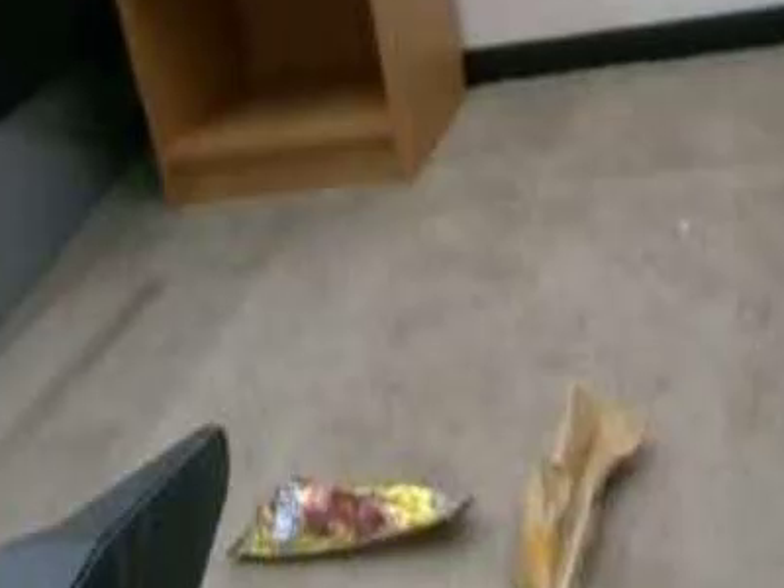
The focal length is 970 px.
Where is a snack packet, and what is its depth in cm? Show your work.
Pixel: (314, 518)
Edges: (253, 520), (453, 520)
Size in pixels = 453 - 253 = 200 px
Physical size ≈ 17.6 cm
Depth = focal length × physical size / size in pixels = 970 × 17.6 / 200 = 85.4 cm
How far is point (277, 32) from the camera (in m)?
1.653
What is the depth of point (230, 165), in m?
1.443
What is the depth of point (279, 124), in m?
1.443
